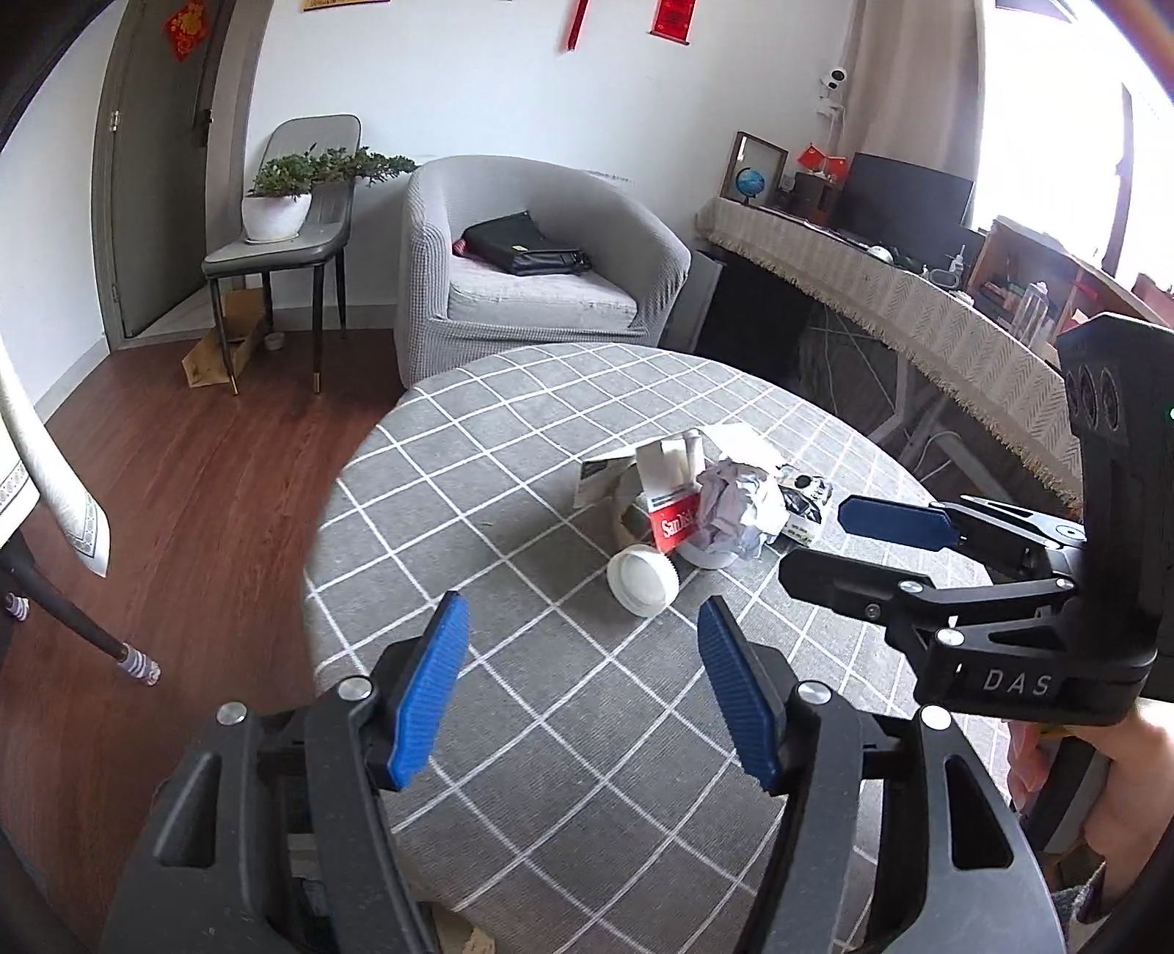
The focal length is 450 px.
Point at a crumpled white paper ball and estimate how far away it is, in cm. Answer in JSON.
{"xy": [738, 514], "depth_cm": 19.0}
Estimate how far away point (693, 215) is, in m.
1.468
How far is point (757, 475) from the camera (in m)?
0.190
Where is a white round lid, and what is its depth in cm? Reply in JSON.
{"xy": [643, 582], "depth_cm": 18.1}
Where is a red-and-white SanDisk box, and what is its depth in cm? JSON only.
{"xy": [672, 514], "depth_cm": 19.4}
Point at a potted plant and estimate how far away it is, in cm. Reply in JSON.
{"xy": [283, 199], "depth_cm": 82.8}
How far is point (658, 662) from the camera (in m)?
0.176
